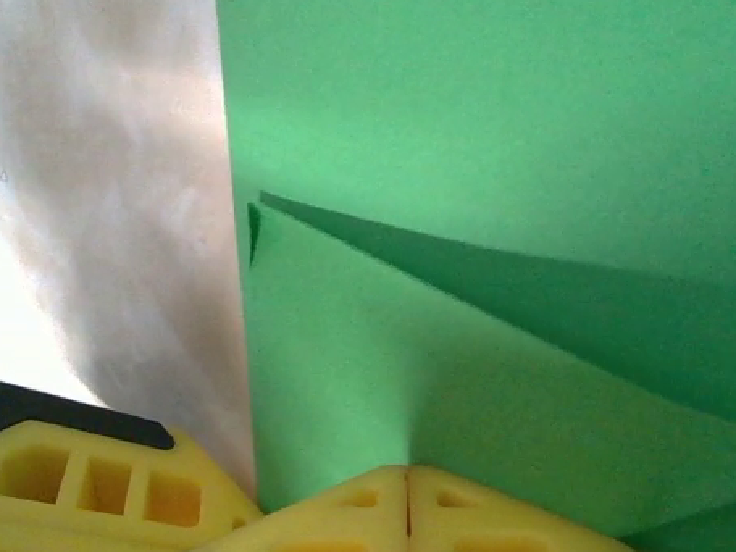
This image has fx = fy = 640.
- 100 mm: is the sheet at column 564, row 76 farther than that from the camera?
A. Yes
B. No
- B. No
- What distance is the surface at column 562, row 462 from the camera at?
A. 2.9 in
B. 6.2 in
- A. 2.9 in
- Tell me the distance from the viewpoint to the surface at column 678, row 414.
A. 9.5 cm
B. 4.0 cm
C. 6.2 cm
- C. 6.2 cm
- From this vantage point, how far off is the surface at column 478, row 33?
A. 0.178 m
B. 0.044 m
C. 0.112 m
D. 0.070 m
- D. 0.070 m
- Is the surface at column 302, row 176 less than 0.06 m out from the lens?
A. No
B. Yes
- A. No
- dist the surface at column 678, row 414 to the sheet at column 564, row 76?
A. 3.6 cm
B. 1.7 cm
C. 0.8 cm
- A. 3.6 cm
